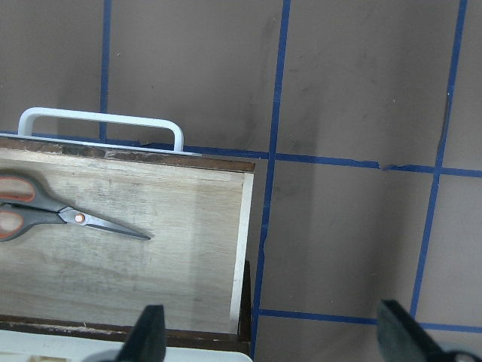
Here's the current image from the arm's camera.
Prompt: lateral offset of the white bar handle at column 31, row 115 from the gripper fingers?
Response: 22.8 cm to the left

Prompt: How far must the jaws travel forward to reach the level of the white bar handle at column 31, row 115?
Response: Approximately 20.5 cm

